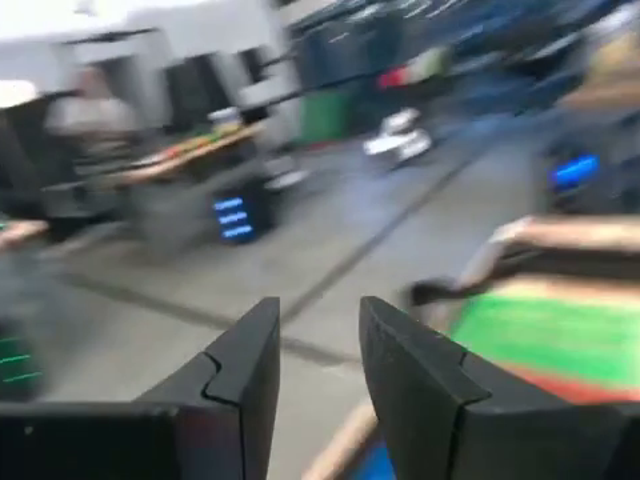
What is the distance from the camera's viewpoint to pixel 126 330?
8.872ft

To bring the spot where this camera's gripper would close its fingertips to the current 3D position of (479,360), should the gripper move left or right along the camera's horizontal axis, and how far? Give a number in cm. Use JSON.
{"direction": "right", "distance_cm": 2.6}

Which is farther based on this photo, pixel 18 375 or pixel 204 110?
pixel 204 110

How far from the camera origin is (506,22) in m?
3.839

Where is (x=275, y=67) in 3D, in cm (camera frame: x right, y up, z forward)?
(-44.1, 167.7, 417.7)

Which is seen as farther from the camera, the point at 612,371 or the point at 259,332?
the point at 612,371

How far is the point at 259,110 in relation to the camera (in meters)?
4.035

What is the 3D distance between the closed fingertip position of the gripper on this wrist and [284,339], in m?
2.157

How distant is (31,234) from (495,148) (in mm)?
3870

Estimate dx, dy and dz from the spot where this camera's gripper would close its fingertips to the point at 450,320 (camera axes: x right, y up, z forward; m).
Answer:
(0.160, -0.080, 0.442)

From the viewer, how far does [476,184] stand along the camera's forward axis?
11.534ft

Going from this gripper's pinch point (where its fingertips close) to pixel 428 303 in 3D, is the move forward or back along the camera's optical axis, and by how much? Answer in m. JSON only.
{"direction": "forward", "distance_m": 0.491}

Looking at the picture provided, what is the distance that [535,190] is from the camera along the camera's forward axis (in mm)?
3149

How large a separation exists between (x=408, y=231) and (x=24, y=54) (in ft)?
12.011

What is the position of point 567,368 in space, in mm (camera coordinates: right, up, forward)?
(256, -134, 469)

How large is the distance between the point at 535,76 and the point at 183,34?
3.378 meters

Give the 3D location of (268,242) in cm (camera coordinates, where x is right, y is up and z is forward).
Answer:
(-42.9, -1.6, 353.4)

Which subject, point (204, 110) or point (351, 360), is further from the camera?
point (204, 110)

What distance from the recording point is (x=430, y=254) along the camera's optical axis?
8.740 feet

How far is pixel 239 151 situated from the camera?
3.863 metres

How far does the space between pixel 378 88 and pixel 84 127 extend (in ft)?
10.011

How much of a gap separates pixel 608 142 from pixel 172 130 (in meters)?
3.139

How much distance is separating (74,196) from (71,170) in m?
0.284

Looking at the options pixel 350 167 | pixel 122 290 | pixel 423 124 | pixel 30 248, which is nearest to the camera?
pixel 30 248

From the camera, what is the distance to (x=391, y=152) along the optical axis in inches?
173.53

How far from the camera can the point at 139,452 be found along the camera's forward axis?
0.112 ft

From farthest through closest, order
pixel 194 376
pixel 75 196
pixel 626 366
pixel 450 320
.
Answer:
pixel 75 196
pixel 450 320
pixel 626 366
pixel 194 376
